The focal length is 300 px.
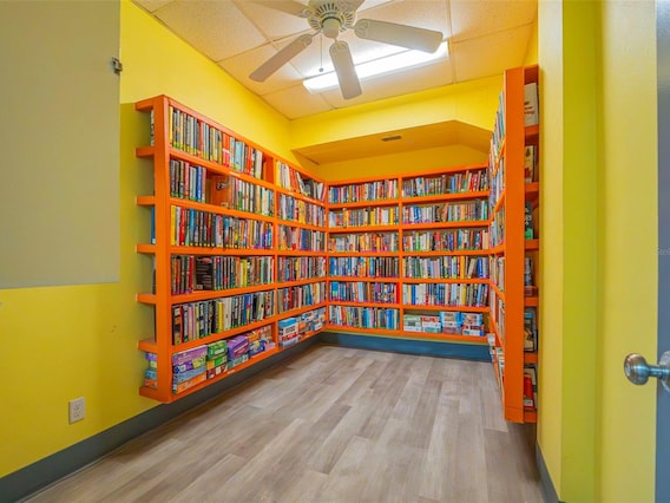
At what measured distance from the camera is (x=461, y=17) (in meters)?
2.14

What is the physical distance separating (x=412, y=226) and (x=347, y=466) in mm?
2527

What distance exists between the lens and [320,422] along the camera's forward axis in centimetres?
202

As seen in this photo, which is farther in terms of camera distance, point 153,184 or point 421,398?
point 421,398

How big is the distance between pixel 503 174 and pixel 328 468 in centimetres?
189

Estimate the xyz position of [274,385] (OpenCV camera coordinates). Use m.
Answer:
(-0.53, 1.16, 2.59)

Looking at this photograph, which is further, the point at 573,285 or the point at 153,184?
the point at 153,184

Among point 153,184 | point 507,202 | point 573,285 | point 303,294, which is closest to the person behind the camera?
point 573,285

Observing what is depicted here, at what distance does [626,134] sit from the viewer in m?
0.97

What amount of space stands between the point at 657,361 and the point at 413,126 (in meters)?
2.89

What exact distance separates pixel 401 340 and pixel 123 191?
3059mm

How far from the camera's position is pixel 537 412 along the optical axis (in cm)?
160

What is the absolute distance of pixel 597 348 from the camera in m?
1.19

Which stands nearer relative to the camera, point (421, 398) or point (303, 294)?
point (421, 398)

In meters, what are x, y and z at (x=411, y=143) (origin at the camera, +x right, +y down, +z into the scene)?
(0.86, -1.24, 3.54)

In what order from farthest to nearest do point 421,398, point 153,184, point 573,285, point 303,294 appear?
1. point 303,294
2. point 421,398
3. point 153,184
4. point 573,285

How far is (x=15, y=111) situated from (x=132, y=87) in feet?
5.80

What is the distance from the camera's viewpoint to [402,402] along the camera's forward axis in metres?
2.34

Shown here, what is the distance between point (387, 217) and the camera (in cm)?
368

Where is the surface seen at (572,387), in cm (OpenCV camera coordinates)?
(91, 52, 121)

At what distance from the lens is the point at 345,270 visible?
3851 millimetres

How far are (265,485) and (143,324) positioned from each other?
1233 millimetres

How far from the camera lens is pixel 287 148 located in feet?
11.9
